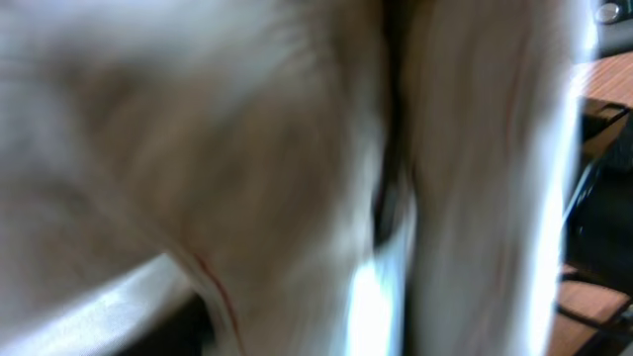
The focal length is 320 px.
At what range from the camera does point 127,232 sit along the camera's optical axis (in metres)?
0.15

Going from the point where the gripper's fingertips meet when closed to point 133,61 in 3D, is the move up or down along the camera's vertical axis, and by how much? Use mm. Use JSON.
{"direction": "up", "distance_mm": 84}

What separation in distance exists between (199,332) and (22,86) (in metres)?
0.13

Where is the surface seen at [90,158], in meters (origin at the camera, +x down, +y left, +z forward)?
(-0.009, 0.099, 0.138)

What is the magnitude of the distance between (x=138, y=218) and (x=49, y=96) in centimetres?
6.1

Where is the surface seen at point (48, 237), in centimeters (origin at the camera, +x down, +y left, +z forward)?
(2.5, 11.4, 13.5)

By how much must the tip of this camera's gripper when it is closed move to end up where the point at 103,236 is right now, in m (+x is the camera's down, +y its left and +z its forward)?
(-0.008, 0.096, 0.048)

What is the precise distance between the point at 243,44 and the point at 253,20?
0.55 inches

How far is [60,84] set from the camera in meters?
0.13

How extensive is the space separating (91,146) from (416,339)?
146mm

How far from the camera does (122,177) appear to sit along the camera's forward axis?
5.67 inches

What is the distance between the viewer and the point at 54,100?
0.424 ft

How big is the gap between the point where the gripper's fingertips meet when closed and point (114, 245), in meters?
0.11

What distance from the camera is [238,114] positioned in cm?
15.7

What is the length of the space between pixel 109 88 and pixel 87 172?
0.04 m

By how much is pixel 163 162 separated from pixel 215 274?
0.209 feet

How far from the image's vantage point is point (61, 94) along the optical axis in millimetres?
130

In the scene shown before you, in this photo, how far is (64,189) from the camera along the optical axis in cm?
13.5

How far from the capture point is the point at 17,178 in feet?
0.42

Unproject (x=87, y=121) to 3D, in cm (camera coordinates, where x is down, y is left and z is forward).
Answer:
(-2.5, 9.8, 13.5)

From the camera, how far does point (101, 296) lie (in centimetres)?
14.8

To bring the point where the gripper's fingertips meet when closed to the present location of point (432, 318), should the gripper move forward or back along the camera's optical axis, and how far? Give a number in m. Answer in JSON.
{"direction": "back", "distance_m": 0.022}
